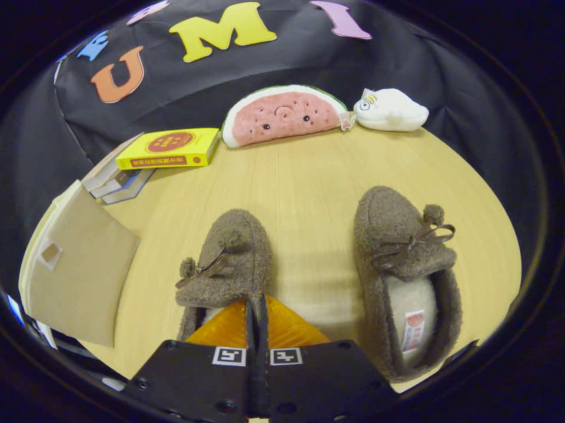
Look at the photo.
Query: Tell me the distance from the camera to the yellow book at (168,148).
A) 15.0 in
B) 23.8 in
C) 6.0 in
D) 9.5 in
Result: A)
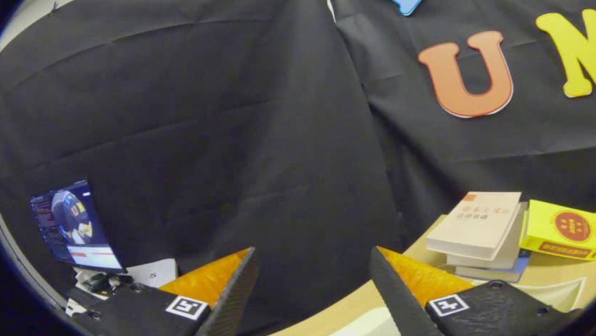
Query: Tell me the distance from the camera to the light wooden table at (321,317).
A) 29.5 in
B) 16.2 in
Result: B)
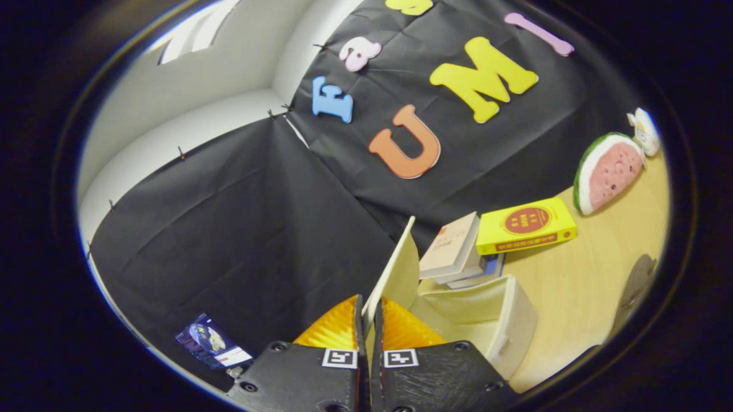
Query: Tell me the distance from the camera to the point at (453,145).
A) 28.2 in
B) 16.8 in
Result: A)
